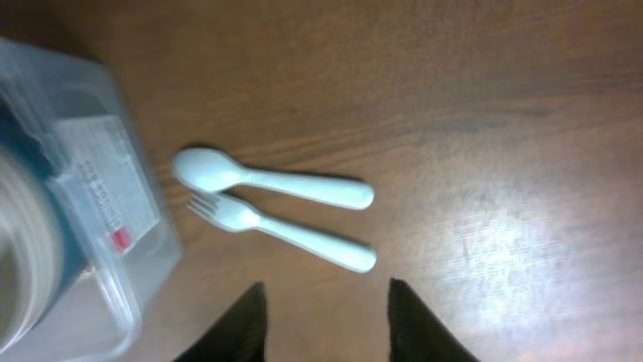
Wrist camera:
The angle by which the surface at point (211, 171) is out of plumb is 85 degrees.
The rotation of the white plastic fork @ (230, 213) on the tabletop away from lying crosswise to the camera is 20 degrees.
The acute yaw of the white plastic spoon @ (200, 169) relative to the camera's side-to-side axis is 12 degrees.
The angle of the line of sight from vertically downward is 16 degrees.
